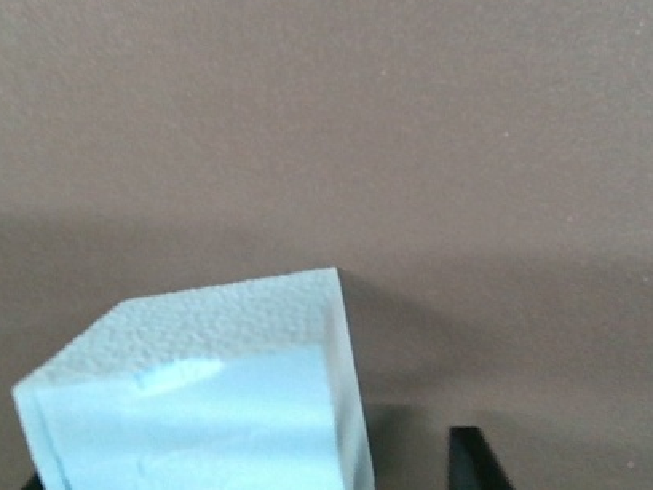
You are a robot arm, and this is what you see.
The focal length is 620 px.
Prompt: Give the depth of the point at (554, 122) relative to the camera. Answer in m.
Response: The depth is 0.151 metres.

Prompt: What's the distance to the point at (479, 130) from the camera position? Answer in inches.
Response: 6.0 inches or so.

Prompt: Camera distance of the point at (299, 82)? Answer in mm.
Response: 149 millimetres, roughly.

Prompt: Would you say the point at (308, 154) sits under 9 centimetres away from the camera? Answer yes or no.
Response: No.

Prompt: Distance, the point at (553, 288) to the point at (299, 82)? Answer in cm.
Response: Somewhere around 8.2 centimetres.

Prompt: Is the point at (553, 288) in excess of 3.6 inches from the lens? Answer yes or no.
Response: Yes.

